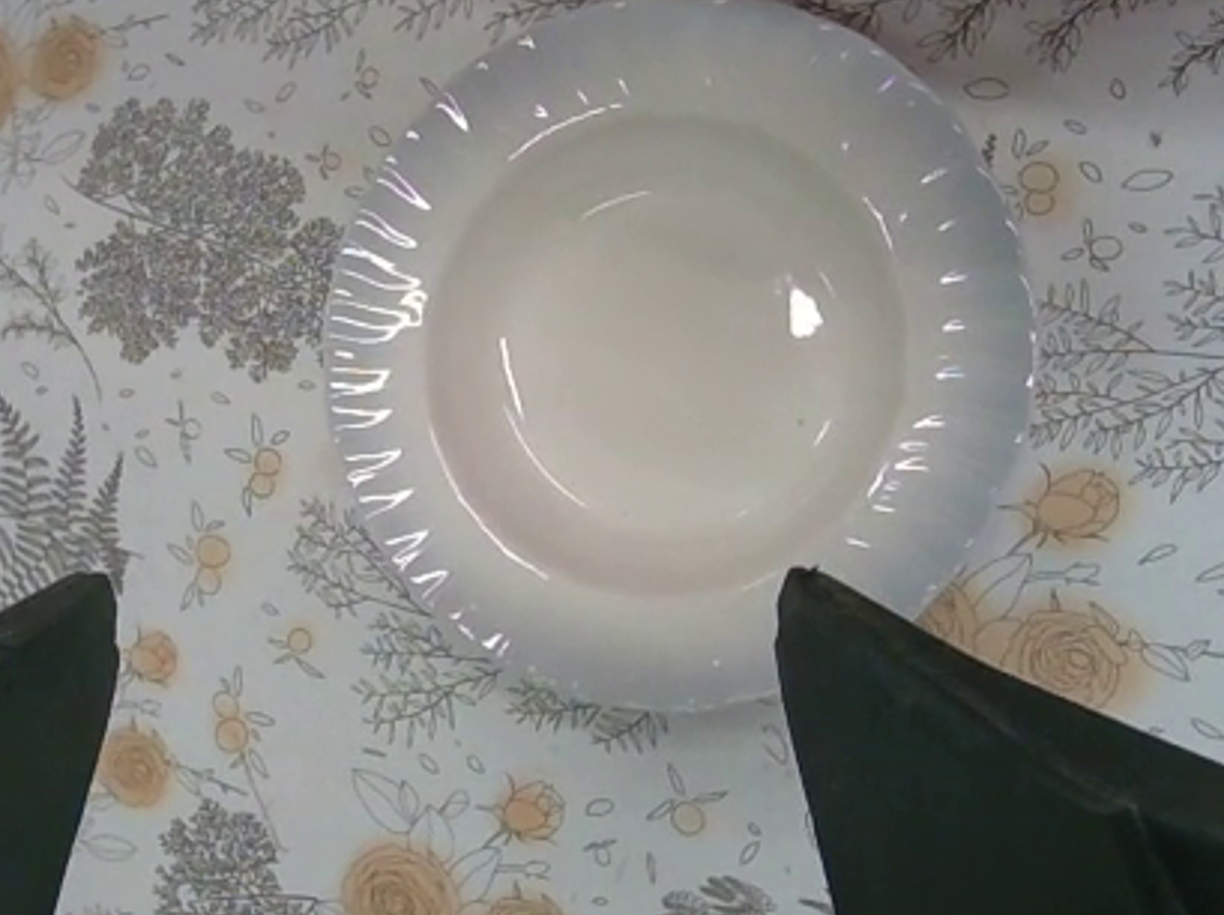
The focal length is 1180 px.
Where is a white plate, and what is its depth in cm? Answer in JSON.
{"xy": [683, 315], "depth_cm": 32.2}
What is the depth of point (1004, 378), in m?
0.268
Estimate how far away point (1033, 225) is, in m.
0.298
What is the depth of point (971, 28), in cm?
30.4
